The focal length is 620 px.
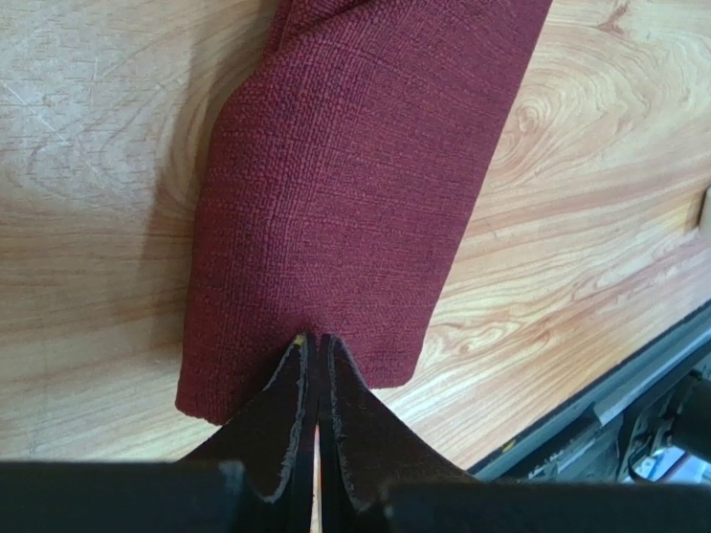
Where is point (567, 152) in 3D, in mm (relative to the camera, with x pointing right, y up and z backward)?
(88, 47, -263)

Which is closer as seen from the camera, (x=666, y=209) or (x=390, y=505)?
(x=390, y=505)

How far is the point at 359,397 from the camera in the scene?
0.342 feet

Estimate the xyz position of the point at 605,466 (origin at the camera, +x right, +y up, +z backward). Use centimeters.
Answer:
(18.1, -14.6, -45.8)

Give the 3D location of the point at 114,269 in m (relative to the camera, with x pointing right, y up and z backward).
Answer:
(-0.052, -0.001, -0.131)

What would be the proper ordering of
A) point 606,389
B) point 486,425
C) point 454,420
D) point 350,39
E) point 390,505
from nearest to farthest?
point 390,505 < point 350,39 < point 454,420 < point 486,425 < point 606,389

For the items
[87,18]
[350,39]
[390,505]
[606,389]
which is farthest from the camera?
[606,389]

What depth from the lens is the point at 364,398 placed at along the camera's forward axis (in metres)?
0.104

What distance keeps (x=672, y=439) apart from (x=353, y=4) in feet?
1.646

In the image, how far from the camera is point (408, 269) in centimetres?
17.7

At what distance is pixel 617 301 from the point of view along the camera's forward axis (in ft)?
1.217

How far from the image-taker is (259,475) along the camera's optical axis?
0.071m

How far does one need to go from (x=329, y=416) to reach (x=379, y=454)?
0.053ft

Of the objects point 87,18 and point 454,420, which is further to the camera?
point 454,420

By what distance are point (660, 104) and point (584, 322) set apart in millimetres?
118

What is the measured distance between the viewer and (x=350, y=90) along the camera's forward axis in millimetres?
137

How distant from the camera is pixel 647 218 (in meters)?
0.360

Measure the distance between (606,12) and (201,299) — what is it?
200 millimetres

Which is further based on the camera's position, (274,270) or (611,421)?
(611,421)

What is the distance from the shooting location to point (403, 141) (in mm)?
156

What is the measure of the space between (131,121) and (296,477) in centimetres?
8.4

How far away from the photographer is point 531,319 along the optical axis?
0.293 metres
